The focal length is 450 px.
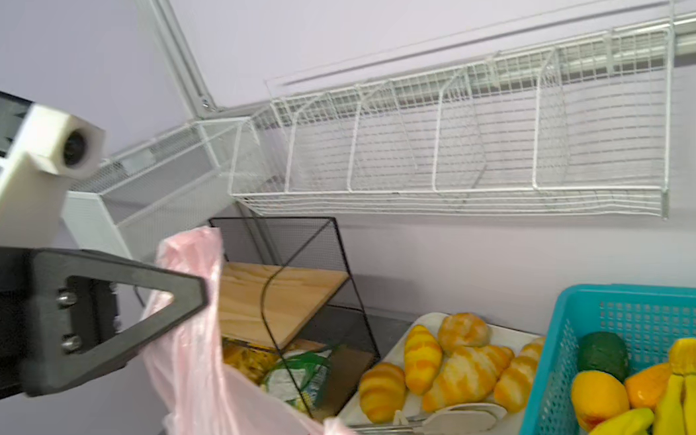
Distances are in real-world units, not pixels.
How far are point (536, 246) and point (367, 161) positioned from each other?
0.289m

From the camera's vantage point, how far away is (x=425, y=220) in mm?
719

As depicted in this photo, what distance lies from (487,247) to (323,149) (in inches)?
12.05

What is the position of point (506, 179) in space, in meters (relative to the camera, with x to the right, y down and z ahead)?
(0.221, -0.048, 0.590)

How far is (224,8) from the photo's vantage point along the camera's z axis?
0.744m

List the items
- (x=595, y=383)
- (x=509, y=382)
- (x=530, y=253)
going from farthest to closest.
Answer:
(x=530, y=253) → (x=509, y=382) → (x=595, y=383)

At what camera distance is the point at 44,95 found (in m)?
0.718

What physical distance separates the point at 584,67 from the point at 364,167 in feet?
1.192

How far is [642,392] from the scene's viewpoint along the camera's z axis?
460 millimetres

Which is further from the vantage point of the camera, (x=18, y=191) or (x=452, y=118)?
(x=452, y=118)

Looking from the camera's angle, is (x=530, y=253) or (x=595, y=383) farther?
(x=530, y=253)

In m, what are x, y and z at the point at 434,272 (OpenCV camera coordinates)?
(0.155, 0.090, 0.757)

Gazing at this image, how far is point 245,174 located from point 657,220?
0.610 m

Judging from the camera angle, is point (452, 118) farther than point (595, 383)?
Yes

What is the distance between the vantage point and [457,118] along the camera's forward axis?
59.4 cm

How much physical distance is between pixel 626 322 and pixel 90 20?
34.59 inches

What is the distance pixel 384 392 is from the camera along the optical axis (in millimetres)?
617

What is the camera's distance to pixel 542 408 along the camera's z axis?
1.409ft

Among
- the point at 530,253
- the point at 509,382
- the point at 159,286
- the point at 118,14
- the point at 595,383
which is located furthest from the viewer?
the point at 118,14

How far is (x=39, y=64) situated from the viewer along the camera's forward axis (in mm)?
713

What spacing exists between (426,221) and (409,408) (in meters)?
0.273

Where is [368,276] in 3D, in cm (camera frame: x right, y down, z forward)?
(4.6, 10.9, 86.5)

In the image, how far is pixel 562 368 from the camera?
49.0cm
